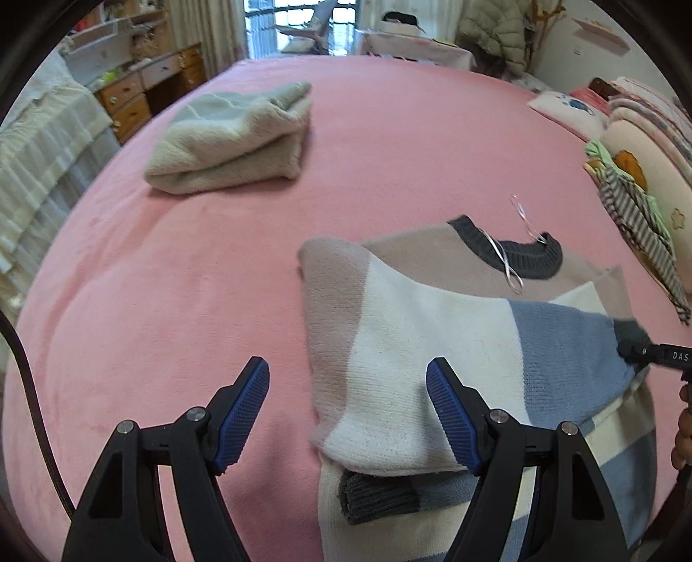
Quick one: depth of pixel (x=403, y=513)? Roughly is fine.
12 cm

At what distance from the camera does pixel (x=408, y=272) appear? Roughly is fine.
23 cm

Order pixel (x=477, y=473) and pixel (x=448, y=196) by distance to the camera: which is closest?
pixel (x=477, y=473)

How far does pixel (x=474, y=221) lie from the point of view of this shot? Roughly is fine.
29 cm

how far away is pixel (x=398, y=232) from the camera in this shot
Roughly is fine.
25 cm

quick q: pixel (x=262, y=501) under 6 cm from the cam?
nope

